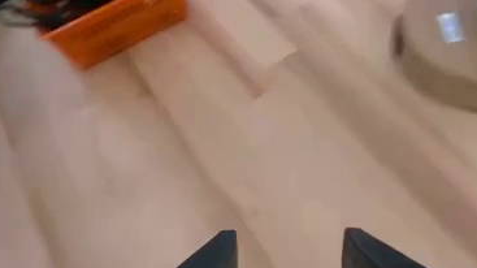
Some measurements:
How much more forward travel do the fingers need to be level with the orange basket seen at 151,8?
34.0 cm

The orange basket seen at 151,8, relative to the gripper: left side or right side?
left

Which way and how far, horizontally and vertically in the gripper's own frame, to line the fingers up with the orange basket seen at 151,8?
11.0 cm left, 6.3 cm up

